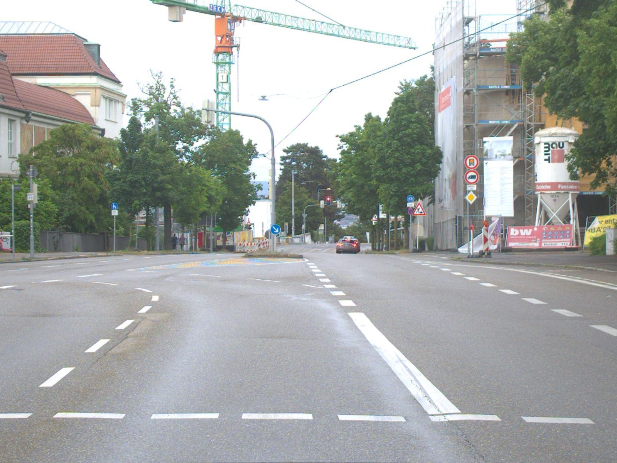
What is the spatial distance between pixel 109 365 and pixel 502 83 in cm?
6612

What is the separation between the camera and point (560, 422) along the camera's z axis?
996 cm

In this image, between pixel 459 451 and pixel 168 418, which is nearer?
pixel 459 451

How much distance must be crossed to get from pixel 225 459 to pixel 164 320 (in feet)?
36.1

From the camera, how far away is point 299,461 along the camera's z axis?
8171mm

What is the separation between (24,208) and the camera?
67.4m

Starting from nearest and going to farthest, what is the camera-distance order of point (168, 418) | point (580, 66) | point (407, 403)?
point (168, 418) < point (407, 403) < point (580, 66)

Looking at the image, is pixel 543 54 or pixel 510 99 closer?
pixel 543 54

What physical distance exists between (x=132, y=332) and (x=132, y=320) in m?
2.05

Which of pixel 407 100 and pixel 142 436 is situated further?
pixel 407 100

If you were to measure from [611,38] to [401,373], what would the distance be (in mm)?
29672

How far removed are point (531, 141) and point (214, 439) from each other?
6913cm

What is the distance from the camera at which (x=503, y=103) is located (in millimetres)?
77233

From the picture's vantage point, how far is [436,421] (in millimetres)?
9864

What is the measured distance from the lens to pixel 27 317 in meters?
19.7

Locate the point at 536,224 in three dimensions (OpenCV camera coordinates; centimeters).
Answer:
(1223, -35, 7113)

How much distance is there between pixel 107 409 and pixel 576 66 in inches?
1622

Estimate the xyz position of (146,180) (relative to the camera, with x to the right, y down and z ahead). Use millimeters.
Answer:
(-9536, -2963, 77545)

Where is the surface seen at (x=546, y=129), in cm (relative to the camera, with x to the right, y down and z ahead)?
(1370, -586, 7631)

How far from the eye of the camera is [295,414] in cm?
1011

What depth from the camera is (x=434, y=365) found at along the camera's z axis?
13365 mm

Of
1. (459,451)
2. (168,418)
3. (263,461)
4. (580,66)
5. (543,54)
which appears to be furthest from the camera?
(543,54)

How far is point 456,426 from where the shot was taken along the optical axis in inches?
380
